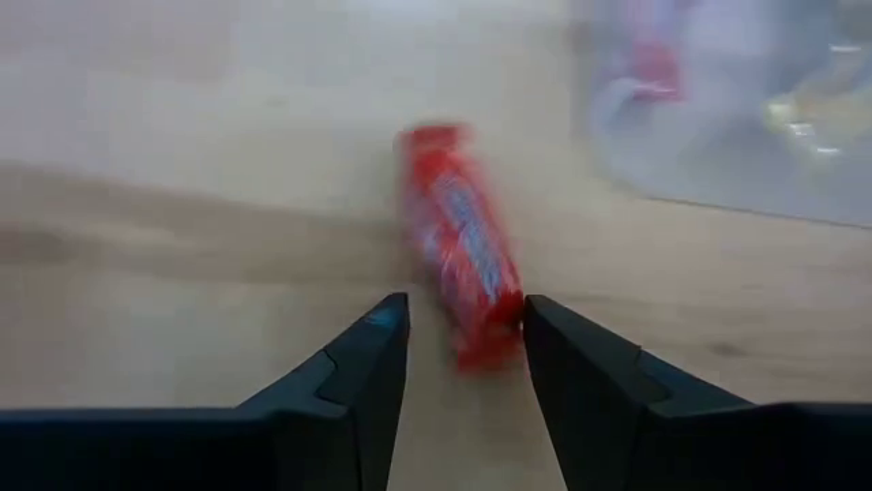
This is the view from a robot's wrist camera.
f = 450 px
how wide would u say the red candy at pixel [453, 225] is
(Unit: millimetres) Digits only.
22

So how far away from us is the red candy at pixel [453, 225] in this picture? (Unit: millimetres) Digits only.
111

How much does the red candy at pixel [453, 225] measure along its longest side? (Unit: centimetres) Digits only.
6.6

